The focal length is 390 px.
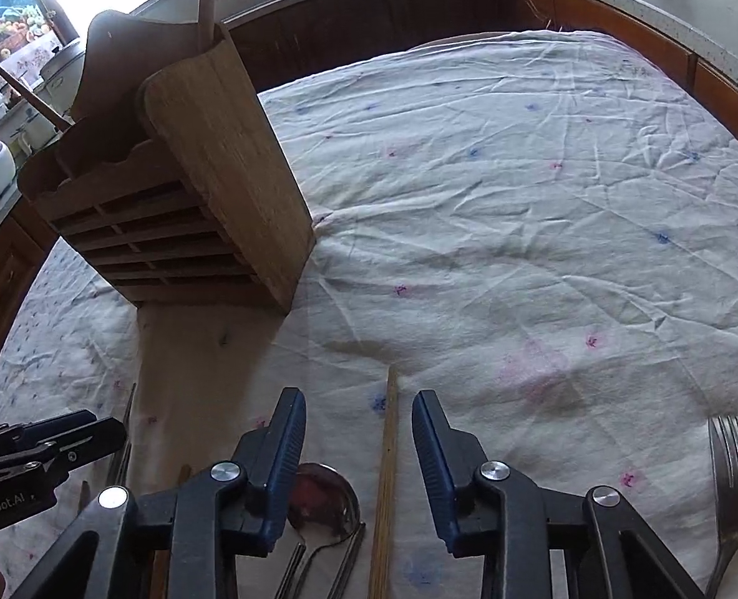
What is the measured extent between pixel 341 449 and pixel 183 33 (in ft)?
0.684

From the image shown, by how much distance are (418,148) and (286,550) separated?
10.41 inches

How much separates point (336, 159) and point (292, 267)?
4.65 inches

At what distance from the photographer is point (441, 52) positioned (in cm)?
37.0

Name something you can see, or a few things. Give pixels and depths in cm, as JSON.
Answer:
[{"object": "wooden chopstick", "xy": [387, 490], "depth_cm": 14.0}]

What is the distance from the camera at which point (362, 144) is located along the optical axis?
28.9cm

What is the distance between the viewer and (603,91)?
0.845 ft

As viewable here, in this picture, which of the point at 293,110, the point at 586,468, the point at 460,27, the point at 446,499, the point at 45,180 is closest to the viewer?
the point at 446,499

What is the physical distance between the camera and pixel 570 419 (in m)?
0.135

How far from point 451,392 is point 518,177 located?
145 millimetres

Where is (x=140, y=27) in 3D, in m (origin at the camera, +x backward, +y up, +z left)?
(-0.134, 0.141, 0.116)

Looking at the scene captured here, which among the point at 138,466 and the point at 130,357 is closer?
the point at 138,466

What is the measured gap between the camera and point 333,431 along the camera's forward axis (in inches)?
6.37

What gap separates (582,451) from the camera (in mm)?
126

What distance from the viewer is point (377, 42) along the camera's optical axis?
1072 mm

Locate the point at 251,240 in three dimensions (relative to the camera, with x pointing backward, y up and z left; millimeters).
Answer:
(-177, 28, 56)

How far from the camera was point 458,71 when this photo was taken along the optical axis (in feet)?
1.093

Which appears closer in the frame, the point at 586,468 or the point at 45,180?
the point at 586,468
